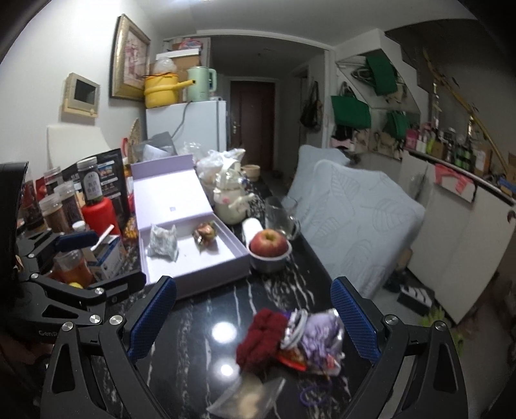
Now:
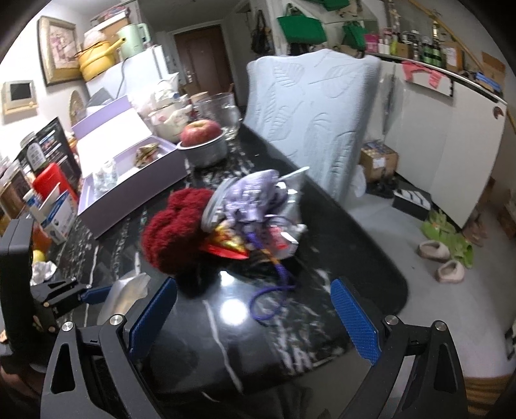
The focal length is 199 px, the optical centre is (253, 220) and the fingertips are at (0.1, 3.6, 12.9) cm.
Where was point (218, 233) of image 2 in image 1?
[290, 350]
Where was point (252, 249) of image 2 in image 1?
[309, 364]
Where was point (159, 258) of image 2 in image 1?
[252, 366]
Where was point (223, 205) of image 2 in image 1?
[302, 338]
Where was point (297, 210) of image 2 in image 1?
[342, 343]
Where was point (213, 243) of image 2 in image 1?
[284, 356]
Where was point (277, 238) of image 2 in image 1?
[329, 361]
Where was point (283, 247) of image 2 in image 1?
[331, 367]
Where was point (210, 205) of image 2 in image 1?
[293, 336]
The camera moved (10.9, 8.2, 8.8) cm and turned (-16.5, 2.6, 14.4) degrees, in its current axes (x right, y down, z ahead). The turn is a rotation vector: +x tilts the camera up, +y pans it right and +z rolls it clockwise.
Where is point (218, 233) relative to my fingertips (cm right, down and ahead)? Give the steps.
Same point in image 1: (290, 350)
Lens distortion: too large to triangulate
Depth: about 19.1 cm
Right of the camera = (x - centre x) * depth / focal length = (218 - 253) * 19.1 / 199 = -3.4 cm
Down from the camera = (y - centre y) * depth / focal length = (233 - 220) * 19.1 / 199 = 1.2 cm
From the fingertips = (right, down, depth) - fingertips = (-3.4, 1.2, 19.1) - (0.1, 3.6, 12.9) = (-3.5, -2.4, 6.2) cm
If I closed now, would that point be between the fingertips? no
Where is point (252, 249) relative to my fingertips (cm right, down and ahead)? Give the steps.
Same point in image 1: (309, 364)
Lens distortion: too large to triangulate
Depth: about 18.0 cm
Right of the camera = (x - centre x) * depth / focal length = (252 - 253) * 18.0 / 199 = -0.1 cm
Down from the camera = (y - centre y) * depth / focal length = (249 - 220) * 18.0 / 199 = 2.6 cm
From the fingertips = (right, down, depth) - fingertips = (-0.1, 2.6, 18.0) - (0.1, 3.6, 12.9) = (-0.2, -1.0, 5.1) cm
If I closed now, would that point be between the fingertips? no
